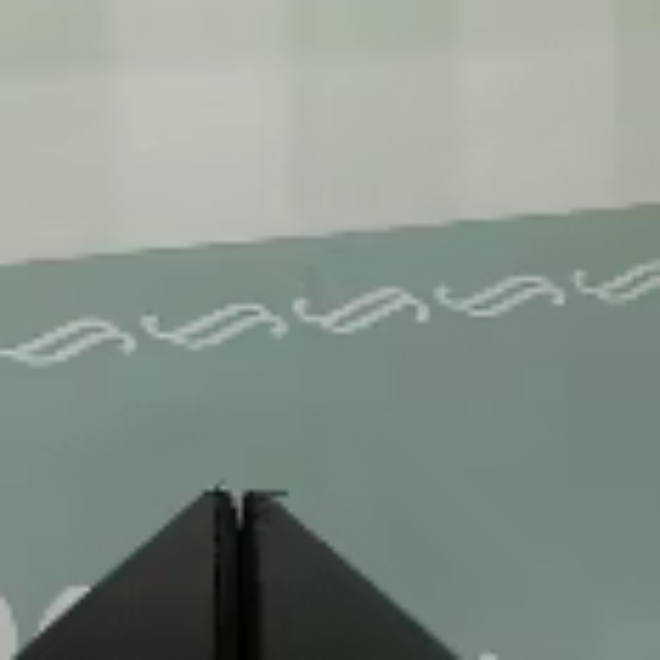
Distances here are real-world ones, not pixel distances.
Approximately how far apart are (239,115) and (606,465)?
0.418 ft

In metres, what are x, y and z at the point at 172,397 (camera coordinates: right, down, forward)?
(-0.035, 0.015, 0.301)

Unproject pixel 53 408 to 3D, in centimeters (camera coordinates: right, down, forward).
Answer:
(-6.0, 1.7, 29.3)

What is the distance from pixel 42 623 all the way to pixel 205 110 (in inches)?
4.71

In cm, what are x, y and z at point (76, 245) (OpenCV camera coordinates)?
(-5.4, -1.8, 28.8)

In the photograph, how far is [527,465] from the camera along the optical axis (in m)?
0.333

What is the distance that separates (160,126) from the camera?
28.9cm

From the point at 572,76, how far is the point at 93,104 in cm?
11.2

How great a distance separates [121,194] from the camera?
0.289 meters

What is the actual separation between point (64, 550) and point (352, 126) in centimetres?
11.4

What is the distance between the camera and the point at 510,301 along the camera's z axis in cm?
32.4

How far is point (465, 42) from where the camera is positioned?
0.308 meters

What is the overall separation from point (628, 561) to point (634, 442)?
0.031 meters

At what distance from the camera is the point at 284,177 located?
0.985ft

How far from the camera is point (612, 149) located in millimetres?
325

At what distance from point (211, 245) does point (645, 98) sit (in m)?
0.110

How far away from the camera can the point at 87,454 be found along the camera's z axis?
0.976ft

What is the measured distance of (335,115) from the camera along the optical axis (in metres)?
0.301
